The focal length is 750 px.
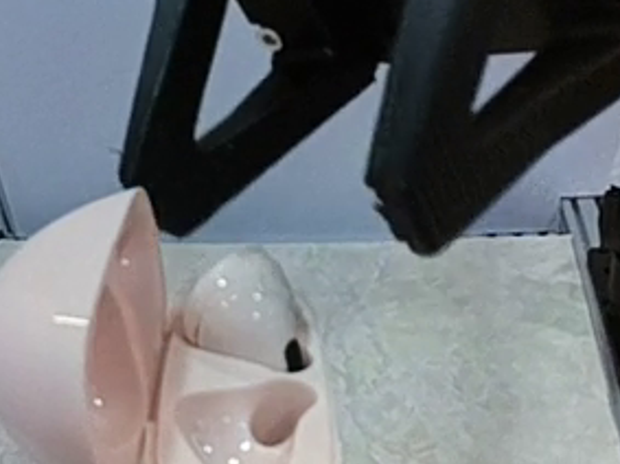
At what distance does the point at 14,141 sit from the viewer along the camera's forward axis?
914mm

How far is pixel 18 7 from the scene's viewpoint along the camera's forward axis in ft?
2.665

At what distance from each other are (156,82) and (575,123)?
0.216 ft

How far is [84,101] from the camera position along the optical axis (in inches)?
34.08

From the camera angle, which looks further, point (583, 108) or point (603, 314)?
point (603, 314)

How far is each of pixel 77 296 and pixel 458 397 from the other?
567 mm

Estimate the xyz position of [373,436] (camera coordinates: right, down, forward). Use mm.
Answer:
(52, 163, 582)

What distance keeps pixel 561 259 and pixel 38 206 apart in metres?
0.664

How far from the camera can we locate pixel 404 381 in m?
0.629

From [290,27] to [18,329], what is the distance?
98 mm

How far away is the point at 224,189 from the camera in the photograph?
127 mm

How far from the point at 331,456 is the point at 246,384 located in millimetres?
13

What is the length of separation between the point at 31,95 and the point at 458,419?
63.4 centimetres

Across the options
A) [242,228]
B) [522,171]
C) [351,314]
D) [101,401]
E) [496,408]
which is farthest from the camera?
[242,228]

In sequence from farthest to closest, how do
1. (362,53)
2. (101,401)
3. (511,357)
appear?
(511,357) → (362,53) → (101,401)

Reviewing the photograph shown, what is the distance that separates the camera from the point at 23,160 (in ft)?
3.040

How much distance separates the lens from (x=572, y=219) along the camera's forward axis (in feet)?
2.659

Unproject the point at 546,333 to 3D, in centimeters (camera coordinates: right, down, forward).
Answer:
(21.5, 9.6, 65.6)

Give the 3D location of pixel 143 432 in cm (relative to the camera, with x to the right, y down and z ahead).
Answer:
(-1.8, 2.2, 7.9)

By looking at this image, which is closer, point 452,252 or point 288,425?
point 288,425

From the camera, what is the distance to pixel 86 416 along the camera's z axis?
6.8 cm

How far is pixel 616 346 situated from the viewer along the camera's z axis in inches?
24.16
